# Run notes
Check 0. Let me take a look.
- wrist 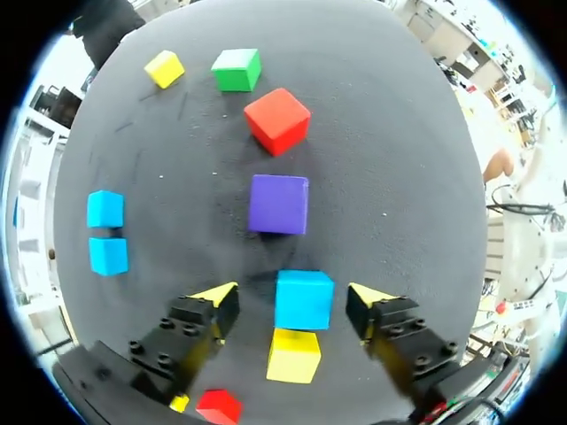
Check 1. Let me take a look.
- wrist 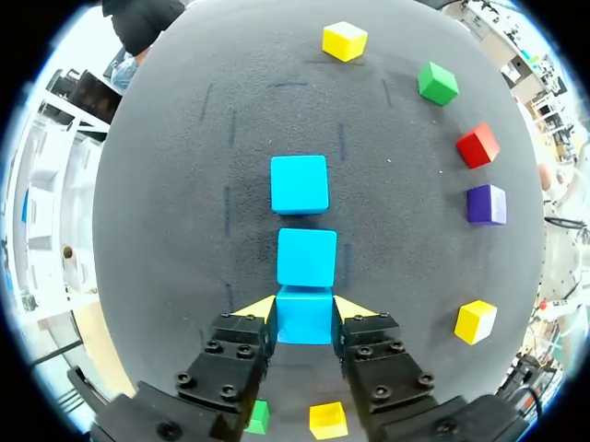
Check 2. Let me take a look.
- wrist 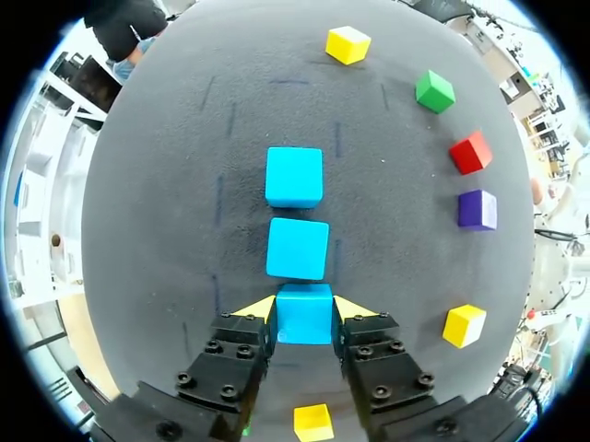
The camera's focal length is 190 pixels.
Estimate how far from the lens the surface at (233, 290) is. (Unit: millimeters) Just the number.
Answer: 124
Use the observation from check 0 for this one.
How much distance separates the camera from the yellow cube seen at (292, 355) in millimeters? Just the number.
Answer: 89
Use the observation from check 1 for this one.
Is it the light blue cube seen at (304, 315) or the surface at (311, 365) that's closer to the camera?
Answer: light blue cube seen at (304, 315)
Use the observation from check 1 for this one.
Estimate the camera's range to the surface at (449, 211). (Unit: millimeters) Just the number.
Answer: 128
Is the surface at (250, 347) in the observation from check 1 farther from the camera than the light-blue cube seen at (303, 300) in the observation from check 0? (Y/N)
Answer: N
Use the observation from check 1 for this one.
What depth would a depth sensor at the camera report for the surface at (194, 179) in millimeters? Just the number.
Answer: 132
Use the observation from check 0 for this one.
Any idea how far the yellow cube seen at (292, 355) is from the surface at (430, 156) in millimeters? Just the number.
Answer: 197
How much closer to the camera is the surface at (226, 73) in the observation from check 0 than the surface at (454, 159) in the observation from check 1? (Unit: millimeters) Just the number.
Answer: 24
